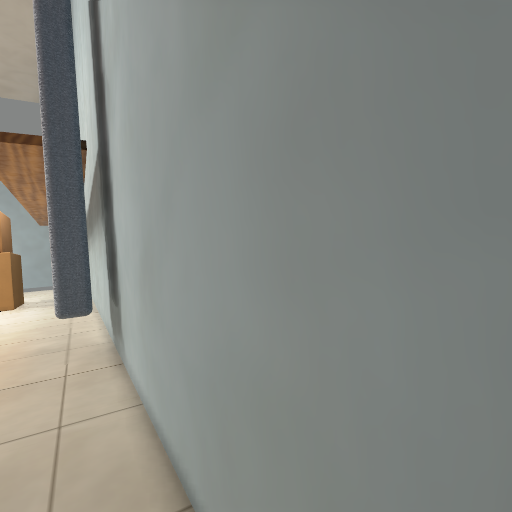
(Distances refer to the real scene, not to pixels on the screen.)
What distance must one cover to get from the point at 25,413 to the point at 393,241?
2.750 feet

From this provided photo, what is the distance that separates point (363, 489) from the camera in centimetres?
13.7

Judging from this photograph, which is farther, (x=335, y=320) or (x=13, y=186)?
(x=13, y=186)

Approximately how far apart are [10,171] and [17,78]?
413.9 centimetres

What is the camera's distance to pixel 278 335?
188 millimetres

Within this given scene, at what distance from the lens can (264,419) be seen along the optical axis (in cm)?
21.0

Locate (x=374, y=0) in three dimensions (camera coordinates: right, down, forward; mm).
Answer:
(44, -95, 117)

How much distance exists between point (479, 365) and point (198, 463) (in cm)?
34.5

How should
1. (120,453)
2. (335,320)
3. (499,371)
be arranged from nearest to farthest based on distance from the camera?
1. (499,371)
2. (335,320)
3. (120,453)

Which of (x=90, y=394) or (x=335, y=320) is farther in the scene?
(x=90, y=394)

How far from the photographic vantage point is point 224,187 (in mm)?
242

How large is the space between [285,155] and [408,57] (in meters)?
0.075

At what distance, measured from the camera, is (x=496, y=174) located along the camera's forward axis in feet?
0.284

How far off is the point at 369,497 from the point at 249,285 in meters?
0.128

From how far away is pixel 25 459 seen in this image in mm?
499

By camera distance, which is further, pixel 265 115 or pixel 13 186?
pixel 13 186

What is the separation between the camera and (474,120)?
3.57 inches

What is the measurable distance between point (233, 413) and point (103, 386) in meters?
0.670

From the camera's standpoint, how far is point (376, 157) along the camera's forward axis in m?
0.120

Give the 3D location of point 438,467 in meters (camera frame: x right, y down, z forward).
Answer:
(0.062, 0.072, 0.106)

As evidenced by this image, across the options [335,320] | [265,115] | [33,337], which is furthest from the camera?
[33,337]

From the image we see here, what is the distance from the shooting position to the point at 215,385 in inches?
11.25

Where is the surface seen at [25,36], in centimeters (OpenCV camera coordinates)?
(-263.7, -251.2, 359.4)
